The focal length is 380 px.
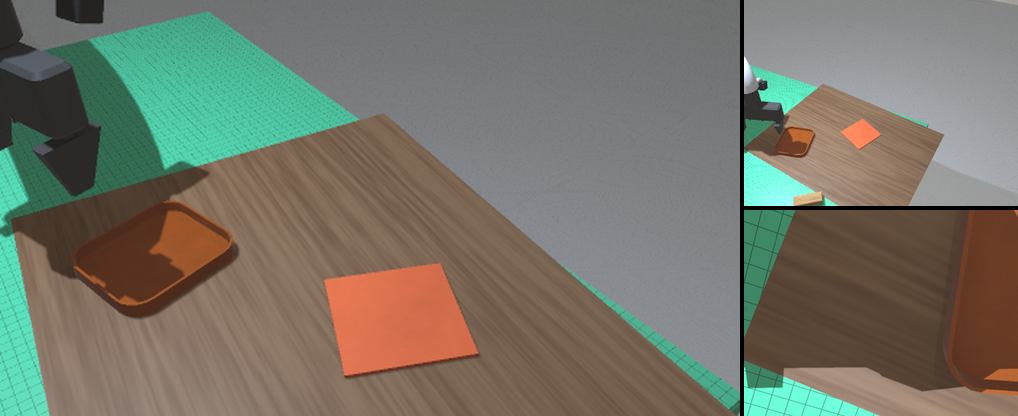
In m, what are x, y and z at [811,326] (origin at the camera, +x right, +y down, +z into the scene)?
(-0.034, 0.006, 0.188)

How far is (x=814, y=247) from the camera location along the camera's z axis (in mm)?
176

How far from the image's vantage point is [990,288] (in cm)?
18.0

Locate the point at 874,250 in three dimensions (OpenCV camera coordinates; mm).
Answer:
(-3, -29, 177)

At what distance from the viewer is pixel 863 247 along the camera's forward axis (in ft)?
0.578

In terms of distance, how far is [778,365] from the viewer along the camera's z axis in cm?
19.4

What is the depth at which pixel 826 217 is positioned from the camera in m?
0.172

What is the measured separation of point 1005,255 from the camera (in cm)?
17.5

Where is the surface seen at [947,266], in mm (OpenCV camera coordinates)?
(31, -22, 179)

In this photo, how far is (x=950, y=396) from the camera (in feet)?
0.659

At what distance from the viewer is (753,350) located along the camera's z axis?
0.191 m

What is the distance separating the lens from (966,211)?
16.3 centimetres
